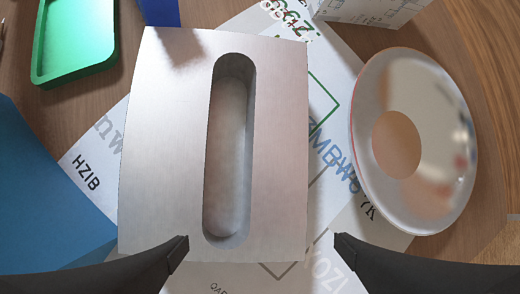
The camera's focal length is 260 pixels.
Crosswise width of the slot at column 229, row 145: 3.1 centimetres
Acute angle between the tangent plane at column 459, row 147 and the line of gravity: 44 deg
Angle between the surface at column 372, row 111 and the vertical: 61 deg
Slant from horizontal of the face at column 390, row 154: 0 deg
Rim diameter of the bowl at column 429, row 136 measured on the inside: 18.0 centimetres
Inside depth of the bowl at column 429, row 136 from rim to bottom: 4.7 centimetres
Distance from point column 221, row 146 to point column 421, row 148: 22.3 centimetres
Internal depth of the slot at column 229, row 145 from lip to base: 4.4 centimetres
